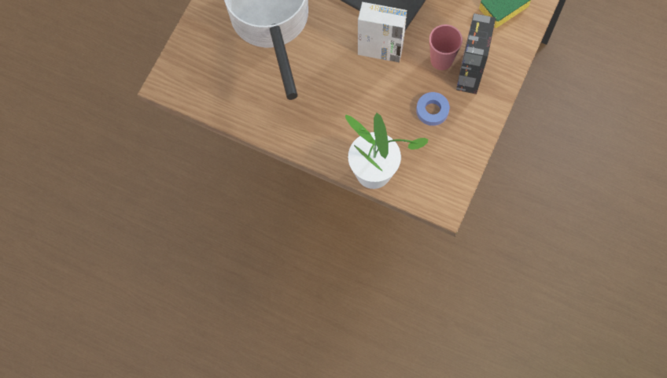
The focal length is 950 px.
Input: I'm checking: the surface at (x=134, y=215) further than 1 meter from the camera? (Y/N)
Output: Y.
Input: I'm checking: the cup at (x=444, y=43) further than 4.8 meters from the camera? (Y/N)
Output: N.
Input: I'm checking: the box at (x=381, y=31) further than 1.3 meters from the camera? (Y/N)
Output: Y.
